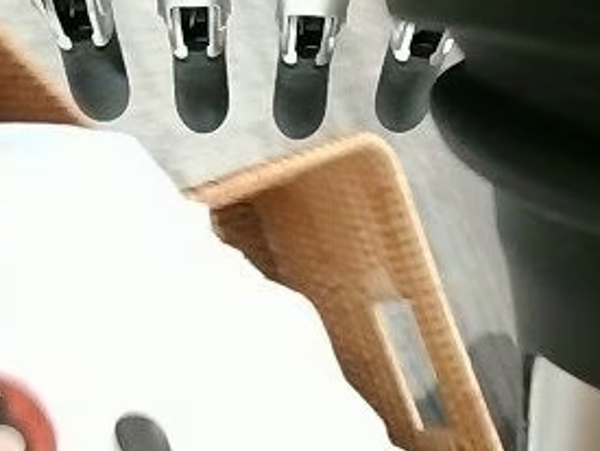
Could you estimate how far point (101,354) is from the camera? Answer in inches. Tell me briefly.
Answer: Point (101,354) is at a depth of 7.5 inches.
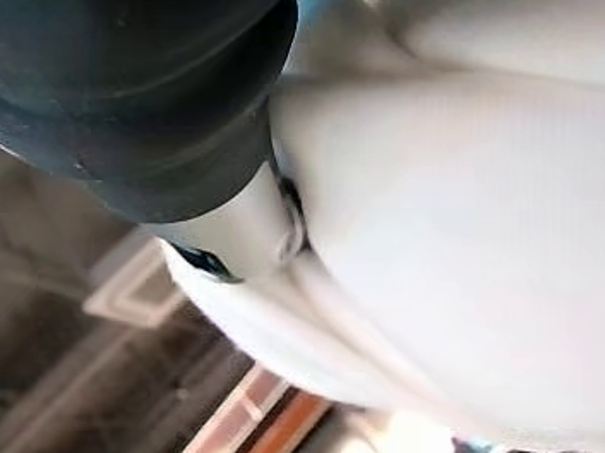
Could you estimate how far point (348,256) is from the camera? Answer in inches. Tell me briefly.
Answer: Point (348,256) is at a depth of 3.6 inches.
